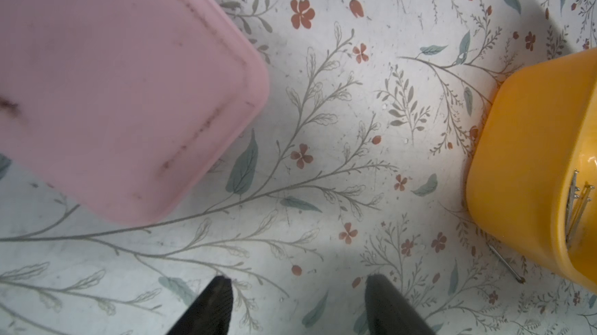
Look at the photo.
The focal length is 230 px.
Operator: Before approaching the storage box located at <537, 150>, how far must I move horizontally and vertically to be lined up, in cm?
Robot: Right by 16.0cm / up by 2.2cm.
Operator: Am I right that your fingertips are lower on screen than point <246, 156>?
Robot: Yes.
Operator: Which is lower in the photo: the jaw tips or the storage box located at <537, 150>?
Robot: The jaw tips.
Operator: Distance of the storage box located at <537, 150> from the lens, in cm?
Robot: 15.3cm.
